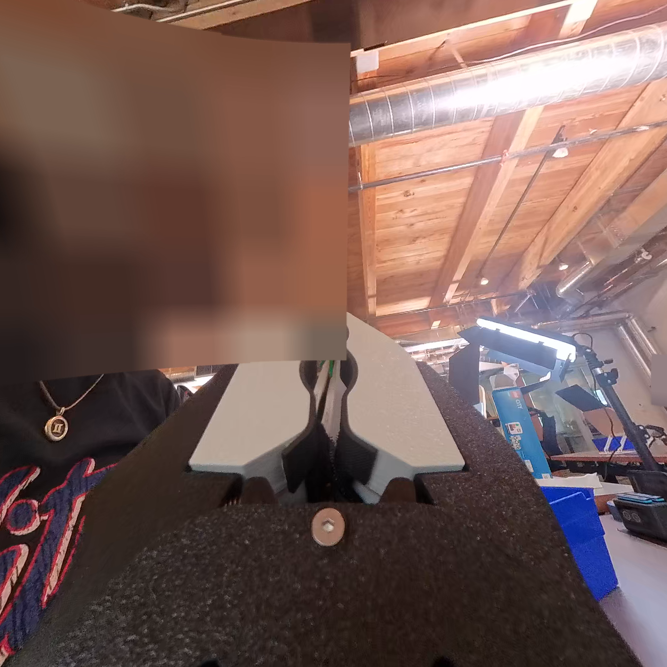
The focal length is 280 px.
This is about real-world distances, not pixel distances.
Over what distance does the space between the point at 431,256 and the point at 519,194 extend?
1232 millimetres

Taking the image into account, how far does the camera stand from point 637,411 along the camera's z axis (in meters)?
4.42

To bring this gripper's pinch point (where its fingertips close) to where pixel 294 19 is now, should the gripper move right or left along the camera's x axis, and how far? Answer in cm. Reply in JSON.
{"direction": "left", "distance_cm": 18.1}

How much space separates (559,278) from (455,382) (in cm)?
470.7

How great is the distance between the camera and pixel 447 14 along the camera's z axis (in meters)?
1.14

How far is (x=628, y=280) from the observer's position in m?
4.24

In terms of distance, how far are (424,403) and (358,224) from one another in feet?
11.86

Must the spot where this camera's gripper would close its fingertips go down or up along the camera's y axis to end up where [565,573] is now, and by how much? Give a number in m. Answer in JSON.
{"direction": "down", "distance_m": 0.049}

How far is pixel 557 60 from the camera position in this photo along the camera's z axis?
1.53 m

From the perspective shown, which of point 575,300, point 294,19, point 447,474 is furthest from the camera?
point 575,300

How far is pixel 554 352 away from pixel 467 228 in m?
3.04

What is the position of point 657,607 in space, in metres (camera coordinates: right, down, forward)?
(0.335, 0.283, 0.289)

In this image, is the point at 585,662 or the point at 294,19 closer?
the point at 585,662

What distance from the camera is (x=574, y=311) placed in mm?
4720

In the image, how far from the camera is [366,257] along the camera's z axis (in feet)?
11.19

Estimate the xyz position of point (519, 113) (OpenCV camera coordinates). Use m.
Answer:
(1.432, -1.694, 2.154)

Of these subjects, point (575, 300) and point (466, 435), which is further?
point (575, 300)

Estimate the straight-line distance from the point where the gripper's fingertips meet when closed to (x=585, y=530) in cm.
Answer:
43.1

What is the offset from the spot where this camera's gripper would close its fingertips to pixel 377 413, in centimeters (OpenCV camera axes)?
(1.4, 3.0, -6.8)

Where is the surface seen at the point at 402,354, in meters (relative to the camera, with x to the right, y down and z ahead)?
(0.024, 0.007, 0.100)

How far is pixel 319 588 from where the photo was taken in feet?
0.14

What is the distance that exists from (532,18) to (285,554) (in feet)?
10.43

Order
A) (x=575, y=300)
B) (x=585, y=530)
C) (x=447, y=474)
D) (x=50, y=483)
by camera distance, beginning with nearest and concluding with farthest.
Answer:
1. (x=447, y=474)
2. (x=50, y=483)
3. (x=585, y=530)
4. (x=575, y=300)

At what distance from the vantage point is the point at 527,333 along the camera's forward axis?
2.815 feet

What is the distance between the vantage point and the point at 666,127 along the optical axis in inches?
91.09

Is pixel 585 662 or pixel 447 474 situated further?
pixel 447 474

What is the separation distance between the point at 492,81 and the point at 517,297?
409.8cm
